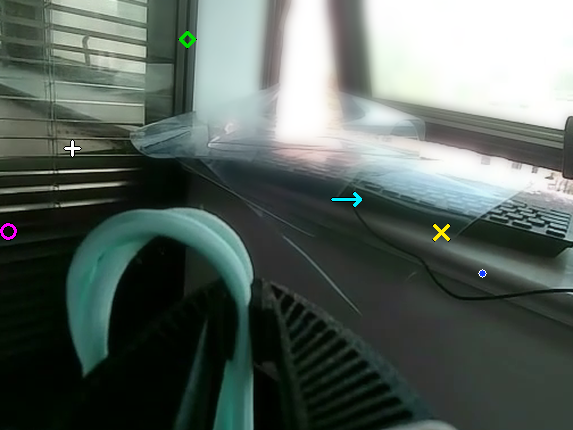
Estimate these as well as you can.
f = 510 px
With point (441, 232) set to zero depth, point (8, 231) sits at 134 millimetres.
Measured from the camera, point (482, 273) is 502 millimetres away.
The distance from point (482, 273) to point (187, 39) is 544 millimetres.
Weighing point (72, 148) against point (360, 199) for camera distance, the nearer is point (360, 199).
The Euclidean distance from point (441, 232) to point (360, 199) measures 100 millimetres.
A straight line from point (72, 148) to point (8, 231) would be 139 millimetres long.
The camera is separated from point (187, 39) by 776 millimetres.
